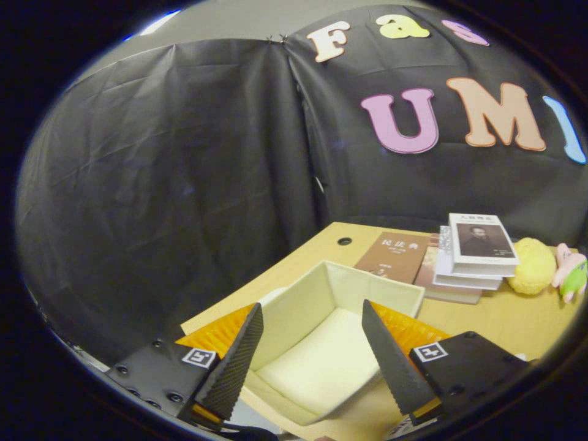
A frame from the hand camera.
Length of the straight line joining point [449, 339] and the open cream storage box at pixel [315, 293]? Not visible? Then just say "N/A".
321 millimetres
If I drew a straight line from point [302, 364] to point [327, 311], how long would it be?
148 millimetres
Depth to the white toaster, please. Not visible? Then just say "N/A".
N/A
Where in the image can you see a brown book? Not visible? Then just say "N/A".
[394, 257]
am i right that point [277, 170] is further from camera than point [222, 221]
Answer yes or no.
Yes
